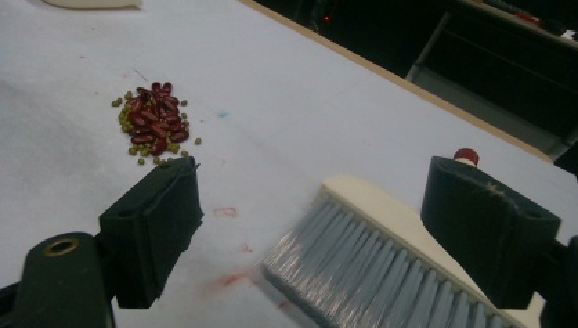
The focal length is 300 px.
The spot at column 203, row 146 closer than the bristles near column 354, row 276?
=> no
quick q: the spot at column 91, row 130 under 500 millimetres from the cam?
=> yes
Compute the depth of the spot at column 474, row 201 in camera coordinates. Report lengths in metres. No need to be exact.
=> 0.08
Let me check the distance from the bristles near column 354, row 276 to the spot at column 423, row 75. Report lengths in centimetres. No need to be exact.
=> 166
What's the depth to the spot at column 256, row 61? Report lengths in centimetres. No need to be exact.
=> 36
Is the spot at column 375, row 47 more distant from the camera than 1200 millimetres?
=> yes
